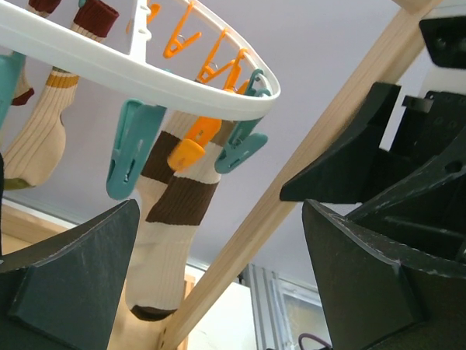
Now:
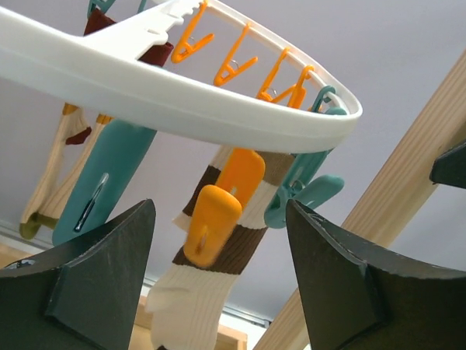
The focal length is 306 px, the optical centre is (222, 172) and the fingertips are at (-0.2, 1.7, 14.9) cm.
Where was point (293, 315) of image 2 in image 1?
[226, 258]
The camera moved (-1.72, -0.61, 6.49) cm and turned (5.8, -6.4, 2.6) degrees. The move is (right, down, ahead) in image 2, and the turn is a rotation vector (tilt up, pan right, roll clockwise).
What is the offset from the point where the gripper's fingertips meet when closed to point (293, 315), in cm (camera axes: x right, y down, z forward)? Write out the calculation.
Same point in image 1: (226, 258)
Lens distortion: small
Without the rotation = (226, 258) rotated by (-5.8, 6.4, -2.6) degrees = (266, 292)
Shift in x = 266 − 293 = -27 px
Pixels from centre = 266 − 222 = 44 px
Depth = (focal length × move right − pixels from centre × move ahead) ÷ shift = (306 × (-1.72) − 44 × 6.49) ÷ (-27) = (-526.32 − 285.56) ÷ (-27) = -811.88 ÷ (-27) = 30.1 cm
Right of the camera ≈ 7.1 cm
Down from the camera ≈ 14.2 cm
Offset = (right, down, depth) − fingertips = (7.1, 14.2, 30.1) − (-0.2, 1.7, 14.9) = (7.3, 12.5, 15.2) cm
If I closed now, would that point be between the fingertips? no
